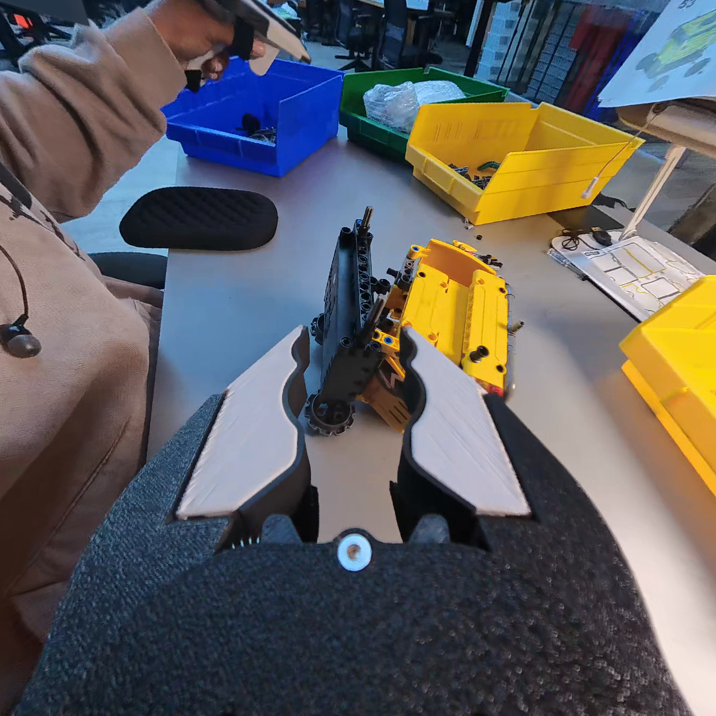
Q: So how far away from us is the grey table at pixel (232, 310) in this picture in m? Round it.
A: It's roughly 0.31m from the lens.
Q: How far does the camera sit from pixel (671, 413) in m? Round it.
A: The camera is 0.24m from pixel (671, 413).
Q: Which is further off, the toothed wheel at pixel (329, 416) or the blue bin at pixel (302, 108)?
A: The blue bin, I'd say.
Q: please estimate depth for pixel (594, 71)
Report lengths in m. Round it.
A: It's roughly 3.56m from the lens.
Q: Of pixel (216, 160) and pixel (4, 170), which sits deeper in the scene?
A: Pixel (216, 160) is the more distant one.
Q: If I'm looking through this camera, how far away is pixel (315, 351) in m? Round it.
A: It's about 0.28m away.
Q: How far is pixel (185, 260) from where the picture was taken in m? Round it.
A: About 0.35m.
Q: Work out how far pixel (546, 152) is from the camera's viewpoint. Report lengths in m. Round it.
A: 0.40m, roughly.
